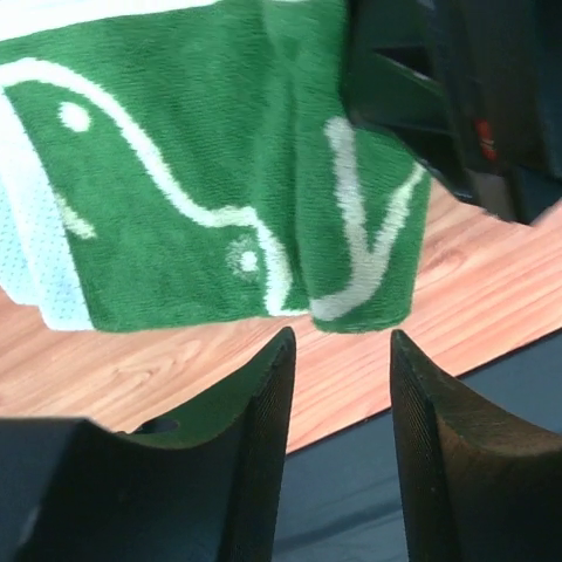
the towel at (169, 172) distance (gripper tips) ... 9.3 centimeters
